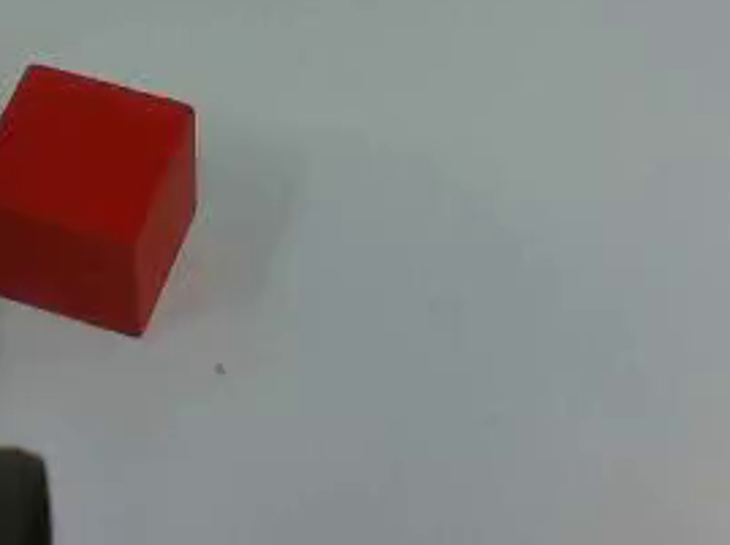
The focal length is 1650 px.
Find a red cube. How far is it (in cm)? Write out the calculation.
Position in the image: (80, 193)
Opposite edges: (46, 307), (112, 86)
Span in pixels = √((112 - 46)² + (307 - 86)²) = 231 px
Actual span ≈ 6.4 cm
Depth = focal length × actual span / span in pixels = 1650 × 6.4 / 231 = 45.7 cm
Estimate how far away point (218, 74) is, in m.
0.52
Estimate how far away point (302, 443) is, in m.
0.43
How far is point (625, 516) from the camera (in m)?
0.42
